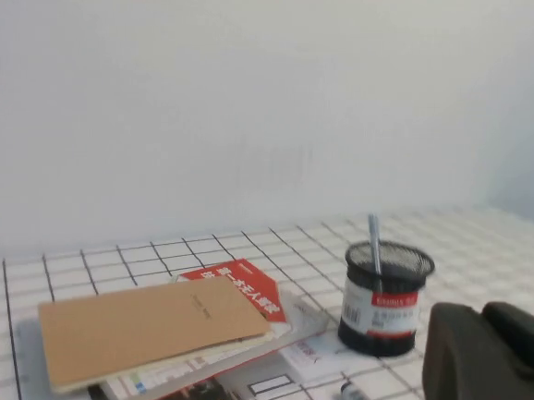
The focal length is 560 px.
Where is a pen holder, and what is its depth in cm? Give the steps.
Position in the image: (380, 305)
Edges: (366, 354), (394, 243)
Apparent size = √((394 - 366)² + (354 - 243)²) = 114 px
True size ≈ 12.1 cm
Distance = focal length × true size / apparent size = 560 × 12.1 / 114 = 59.4 cm
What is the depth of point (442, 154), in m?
0.955
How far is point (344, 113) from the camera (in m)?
0.829
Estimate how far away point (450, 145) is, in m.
0.952
